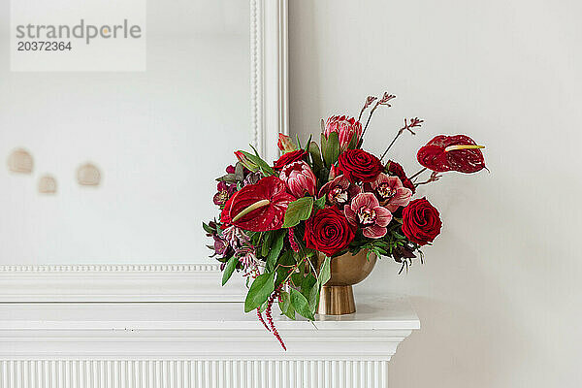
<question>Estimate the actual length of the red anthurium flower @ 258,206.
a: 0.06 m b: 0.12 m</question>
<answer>b</answer>
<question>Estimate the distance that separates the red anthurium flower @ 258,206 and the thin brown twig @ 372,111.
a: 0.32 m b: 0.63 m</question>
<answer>a</answer>
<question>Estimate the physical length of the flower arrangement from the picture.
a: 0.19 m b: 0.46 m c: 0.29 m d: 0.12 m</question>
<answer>b</answer>
